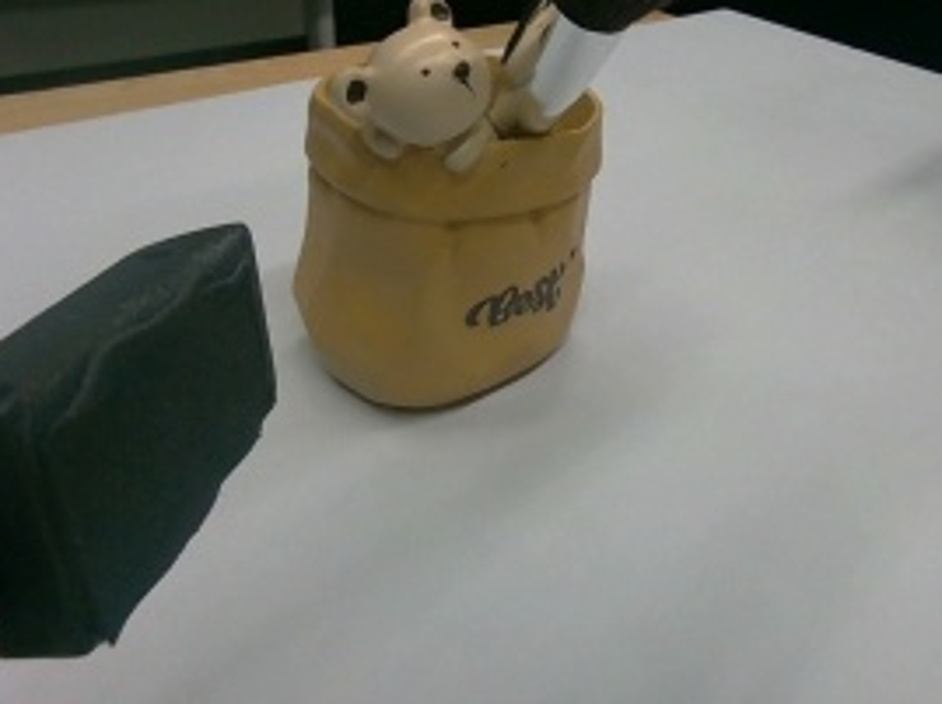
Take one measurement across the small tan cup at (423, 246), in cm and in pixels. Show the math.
Real span ≈ 7.6 cm
Edge pixels: (303, 243), (583, 251)
Apparent span = √((583 − 303)² + (251 − 243)²) = 280 px
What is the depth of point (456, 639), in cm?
15.7
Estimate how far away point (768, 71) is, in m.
0.548
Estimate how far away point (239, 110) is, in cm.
37.2
